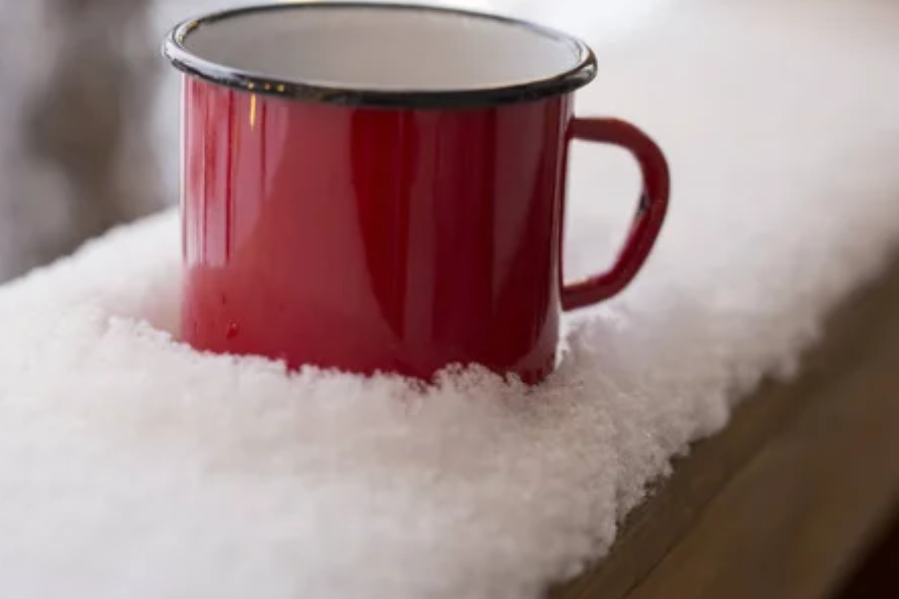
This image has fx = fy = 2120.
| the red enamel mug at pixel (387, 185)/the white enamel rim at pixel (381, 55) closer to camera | The red enamel mug. |
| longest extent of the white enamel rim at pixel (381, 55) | 0.098 m. |
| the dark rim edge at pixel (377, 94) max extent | 0.085 m. |
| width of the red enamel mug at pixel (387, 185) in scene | 0.096 m. |
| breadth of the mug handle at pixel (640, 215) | 0.027 m. |
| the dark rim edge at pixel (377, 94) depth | 0.412 m. |
